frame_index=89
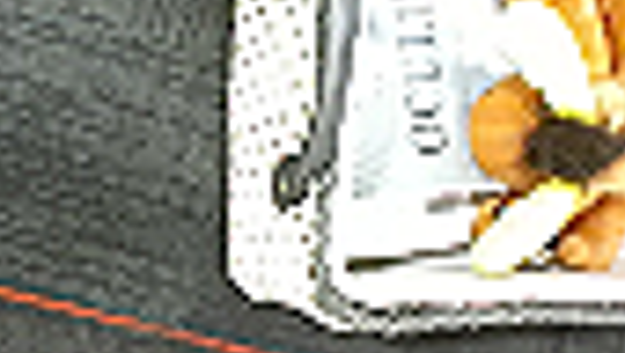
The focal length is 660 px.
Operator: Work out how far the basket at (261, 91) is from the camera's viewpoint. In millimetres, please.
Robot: 422 millimeters
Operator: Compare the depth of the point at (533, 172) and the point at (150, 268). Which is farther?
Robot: The point at (150, 268)
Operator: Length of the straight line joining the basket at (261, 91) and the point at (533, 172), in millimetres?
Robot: 170 millimeters
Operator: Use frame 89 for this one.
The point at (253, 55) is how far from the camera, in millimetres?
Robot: 436 millimeters
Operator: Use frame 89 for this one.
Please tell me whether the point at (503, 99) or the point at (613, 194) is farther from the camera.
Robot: The point at (613, 194)
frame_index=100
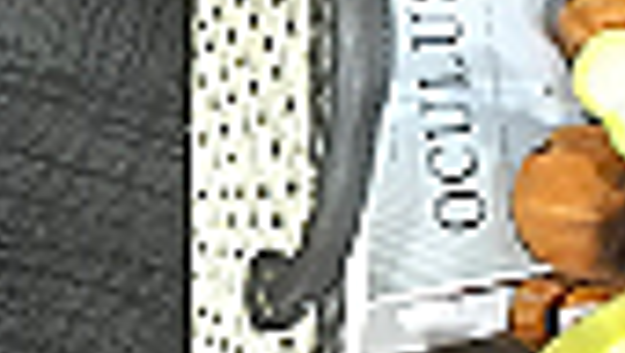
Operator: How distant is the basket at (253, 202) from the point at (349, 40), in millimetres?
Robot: 127 millimeters
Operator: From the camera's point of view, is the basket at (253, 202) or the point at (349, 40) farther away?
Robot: The basket at (253, 202)
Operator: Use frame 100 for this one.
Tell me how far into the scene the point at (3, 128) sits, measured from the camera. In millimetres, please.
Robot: 326 millimeters
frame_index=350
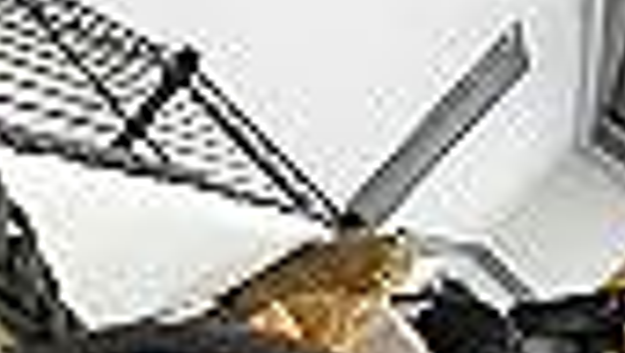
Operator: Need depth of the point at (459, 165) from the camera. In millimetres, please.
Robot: 2544 millimeters
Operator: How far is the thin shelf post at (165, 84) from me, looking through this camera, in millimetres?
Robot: 858 millimeters
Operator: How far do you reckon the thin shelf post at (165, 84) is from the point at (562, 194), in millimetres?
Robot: 3782 millimeters
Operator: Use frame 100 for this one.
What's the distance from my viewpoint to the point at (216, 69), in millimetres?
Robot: 327 millimeters
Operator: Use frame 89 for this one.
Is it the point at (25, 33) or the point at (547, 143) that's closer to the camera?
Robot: The point at (547, 143)
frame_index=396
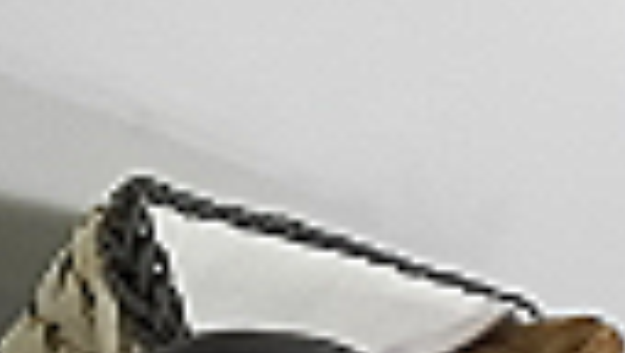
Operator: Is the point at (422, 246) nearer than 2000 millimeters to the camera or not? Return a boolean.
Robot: True
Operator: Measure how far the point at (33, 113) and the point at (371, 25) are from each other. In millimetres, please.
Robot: 219 millimeters
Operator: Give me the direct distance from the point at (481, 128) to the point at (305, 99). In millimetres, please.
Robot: 188 millimeters
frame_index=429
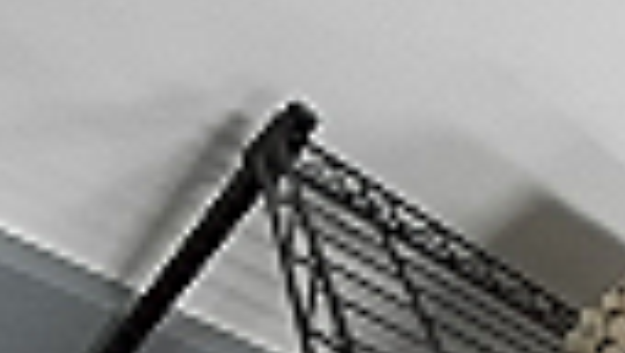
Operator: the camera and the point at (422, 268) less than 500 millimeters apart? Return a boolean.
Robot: False
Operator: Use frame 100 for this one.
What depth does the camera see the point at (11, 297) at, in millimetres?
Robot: 322 millimeters
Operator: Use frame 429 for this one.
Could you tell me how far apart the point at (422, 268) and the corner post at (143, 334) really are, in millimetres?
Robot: 264 millimeters
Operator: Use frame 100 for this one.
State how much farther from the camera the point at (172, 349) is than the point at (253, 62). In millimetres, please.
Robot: 73 millimeters
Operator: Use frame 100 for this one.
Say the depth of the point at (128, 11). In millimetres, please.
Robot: 356 millimeters
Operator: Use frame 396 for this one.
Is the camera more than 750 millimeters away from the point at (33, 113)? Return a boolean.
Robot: False
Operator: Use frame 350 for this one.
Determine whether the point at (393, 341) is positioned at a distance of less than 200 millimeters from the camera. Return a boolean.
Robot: False
